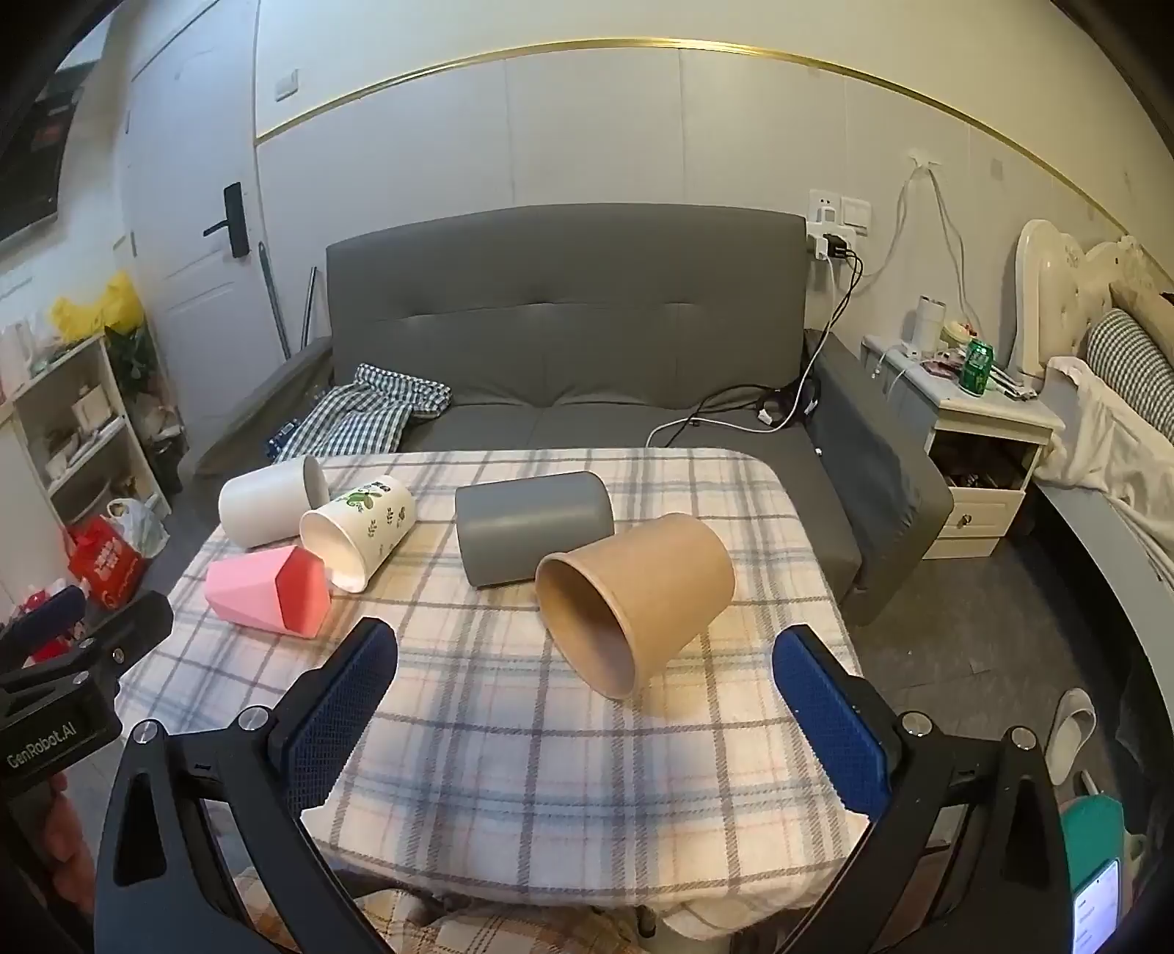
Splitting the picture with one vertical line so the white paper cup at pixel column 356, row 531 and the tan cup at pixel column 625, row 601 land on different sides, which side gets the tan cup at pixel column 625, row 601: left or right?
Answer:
right
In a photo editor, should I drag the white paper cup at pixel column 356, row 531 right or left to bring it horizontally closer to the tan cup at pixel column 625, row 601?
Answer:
right
